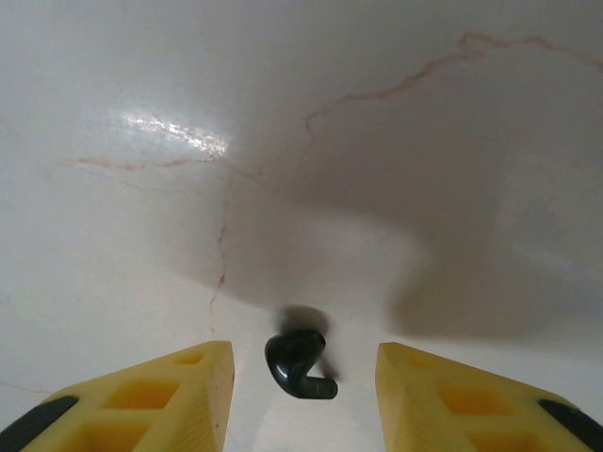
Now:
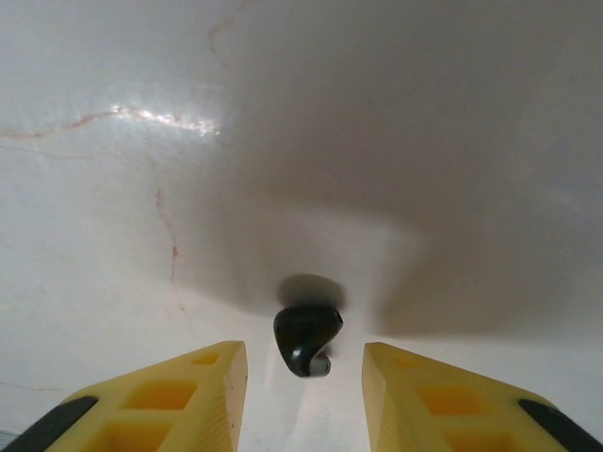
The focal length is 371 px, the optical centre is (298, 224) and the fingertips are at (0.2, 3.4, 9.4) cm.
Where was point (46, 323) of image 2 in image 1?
[70, 327]
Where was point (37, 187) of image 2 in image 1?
[110, 210]
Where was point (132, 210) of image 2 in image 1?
[194, 239]
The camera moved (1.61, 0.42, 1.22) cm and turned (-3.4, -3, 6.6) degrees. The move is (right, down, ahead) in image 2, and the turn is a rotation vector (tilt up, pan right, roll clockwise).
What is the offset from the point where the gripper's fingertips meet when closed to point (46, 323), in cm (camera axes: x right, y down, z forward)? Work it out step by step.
Same point in image 1: (70, 327)
Lens distortion: small
Corrected for the turn = (70, 327) rotated by (3.4, 3, -6.6) degrees = (111, 324)
Disparity in x = 111 − 46 = 65 px
Pixels from centre = 111 − 298 = -187 px
Depth = (focal length × move right − pixels from centre × move ahead) ÷ disparity = (371 × 1.61 − (-187) × 1.22) ÷ 65 = (597.31 − (-228.14)) ÷ 65 = 825.45 ÷ 65 = 12.7 cm
Right of the camera = (x − centre x) × depth ÷ focal length = (46 − 298) × 12.7 ÷ 371 = -8.6 cm
Down from the camera = (y − centre y) × depth ÷ focal length = (323 − 224) × 12.7 ÷ 371 = 3.4 cm
From the fingertips = (right, down, depth) − fingertips = (-8.6, 3.4, 12.7) − (0.2, 3.4, 9.4) = (-8.8, 0.0, 3.3) cm
Would the fingertips close on that exact spot? no
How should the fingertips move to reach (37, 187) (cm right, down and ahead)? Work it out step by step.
Same point in image 1: (110, 210)
Lens distortion: small
Corrected for the turn = (110, 210) rotated by (3.4, 3, -6.6) degrees = (132, 209)
Disparity in x = 132 − 37 = 95 px
Pixels from centre = 132 − 298 = -166 px
Depth = (focal length × move right − pixels from centre × move ahead) ÷ disparity = (371 × 1.61 − (-166) × 1.22) ÷ 95 = (597.31 − (-202.52)) ÷ 95 = 799.83 ÷ 95 = 8.4 cm
Right of the camera = (x − centre x) × depth ÷ focal length = (37 − 298) × 8.4 ÷ 371 = -5.9 cm
Down from the camera = (y − centre y) × depth ÷ focal length = (187 − 224) × 8.4 ÷ 371 = -0.8 cm
From the fingertips = (right, down, depth) − fingertips = (-5.9, -0.8, 8.4) − (0.2, 3.4, 9.4) = (-6.1, -4.2, -1.0) cm
Would the fingertips close on that exact spot? no
